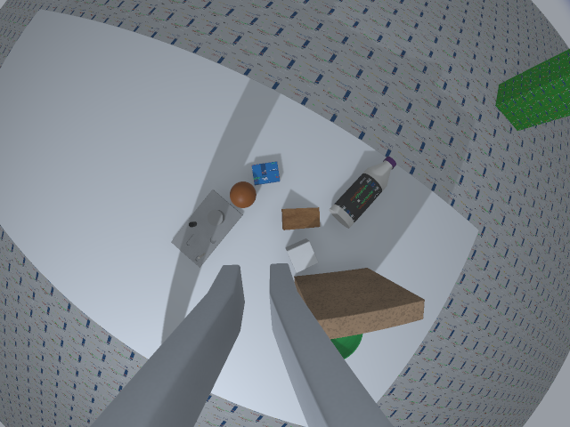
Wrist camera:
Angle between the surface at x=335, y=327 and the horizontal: 0°
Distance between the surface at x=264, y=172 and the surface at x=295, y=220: 12.2 centimetres
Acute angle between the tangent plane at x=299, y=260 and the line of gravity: 90°
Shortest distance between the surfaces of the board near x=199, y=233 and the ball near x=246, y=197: 1.2 centimetres
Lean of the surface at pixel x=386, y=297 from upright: 0°
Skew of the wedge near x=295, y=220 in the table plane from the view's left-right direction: 2°
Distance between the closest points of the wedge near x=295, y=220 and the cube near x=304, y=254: 2.4 centimetres
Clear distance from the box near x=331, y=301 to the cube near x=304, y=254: 2.0 centimetres
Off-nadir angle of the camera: 4°
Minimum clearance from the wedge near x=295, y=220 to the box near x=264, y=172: 6.1 centimetres
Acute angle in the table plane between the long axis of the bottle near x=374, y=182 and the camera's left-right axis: 46°
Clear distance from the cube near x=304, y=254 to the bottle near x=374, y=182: 8.0 centimetres
